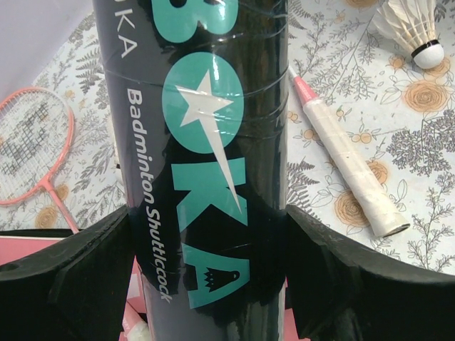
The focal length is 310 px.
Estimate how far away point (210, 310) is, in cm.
11.2
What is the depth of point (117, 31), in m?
0.088
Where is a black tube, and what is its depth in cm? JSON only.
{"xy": [195, 51], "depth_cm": 8.5}
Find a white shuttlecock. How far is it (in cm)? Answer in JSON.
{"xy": [404, 16], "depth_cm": 32.3}
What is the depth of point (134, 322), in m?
0.314
